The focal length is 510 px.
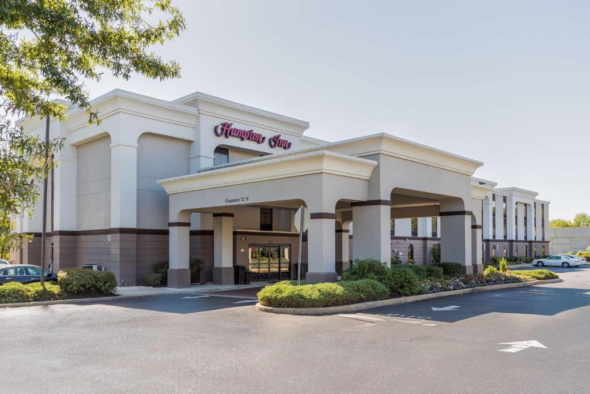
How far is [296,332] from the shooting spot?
37.4ft

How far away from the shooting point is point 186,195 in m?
23.7

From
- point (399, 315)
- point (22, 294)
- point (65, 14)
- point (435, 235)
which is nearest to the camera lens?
point (65, 14)

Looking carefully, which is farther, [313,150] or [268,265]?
[268,265]

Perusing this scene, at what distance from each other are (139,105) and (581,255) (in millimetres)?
62991

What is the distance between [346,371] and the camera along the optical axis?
7.93 meters

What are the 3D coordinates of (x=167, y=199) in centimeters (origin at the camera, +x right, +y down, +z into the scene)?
(-665, 12, 2631)

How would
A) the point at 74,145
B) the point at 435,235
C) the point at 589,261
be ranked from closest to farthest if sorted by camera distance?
1. the point at 74,145
2. the point at 435,235
3. the point at 589,261

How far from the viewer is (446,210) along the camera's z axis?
24625 millimetres

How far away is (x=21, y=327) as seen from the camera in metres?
12.4

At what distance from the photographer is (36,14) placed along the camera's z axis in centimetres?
1008

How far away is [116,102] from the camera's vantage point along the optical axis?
79.8ft

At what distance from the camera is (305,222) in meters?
16.6

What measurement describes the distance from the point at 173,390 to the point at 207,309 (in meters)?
8.93

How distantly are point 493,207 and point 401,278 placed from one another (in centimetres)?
4557

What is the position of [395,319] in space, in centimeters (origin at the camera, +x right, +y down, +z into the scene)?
(262, 320, 1316)

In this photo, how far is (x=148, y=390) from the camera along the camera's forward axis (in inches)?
272

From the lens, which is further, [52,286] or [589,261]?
[589,261]

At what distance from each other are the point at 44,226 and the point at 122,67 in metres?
11.3

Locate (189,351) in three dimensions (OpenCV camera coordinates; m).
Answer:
(-1.97, 2.87, 9.41)

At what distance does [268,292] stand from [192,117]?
572 inches

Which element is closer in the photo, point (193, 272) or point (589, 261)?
point (193, 272)

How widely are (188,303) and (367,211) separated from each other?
7.46m
